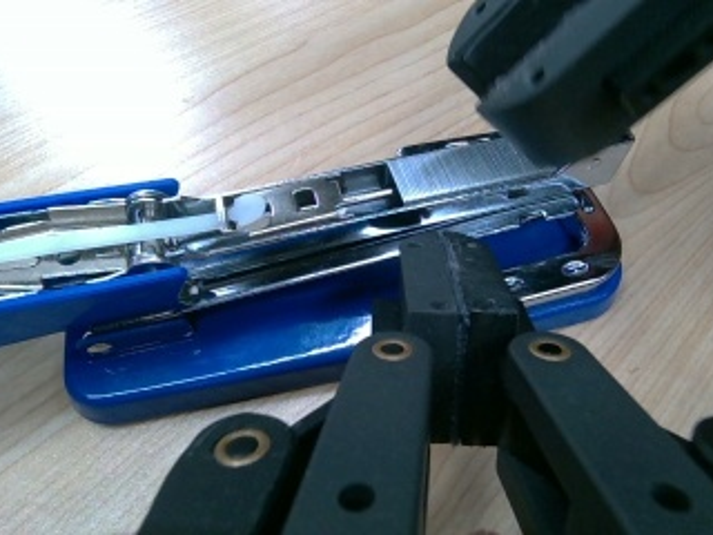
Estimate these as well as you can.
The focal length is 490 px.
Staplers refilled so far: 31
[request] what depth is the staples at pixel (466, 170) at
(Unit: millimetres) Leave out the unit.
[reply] 100
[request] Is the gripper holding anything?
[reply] It doesn't appear to be holding anything, though one black finger is in front of the stapler and may be touching it.
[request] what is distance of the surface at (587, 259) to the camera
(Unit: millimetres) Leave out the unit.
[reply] 115
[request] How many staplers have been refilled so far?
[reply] 31 staplers
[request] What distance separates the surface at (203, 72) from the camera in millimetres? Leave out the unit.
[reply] 177
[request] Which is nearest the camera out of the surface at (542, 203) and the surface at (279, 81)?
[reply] surface at (542, 203)
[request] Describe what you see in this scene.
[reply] A blue and silver stapler lies opened up on a light wood-grain surface, with its metal inner parts showing. Black gripper fingers and linkages come in from the bottom and the top right. Bright light glares off the surface at the upper left.
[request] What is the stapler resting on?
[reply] A light wood-grain surface.
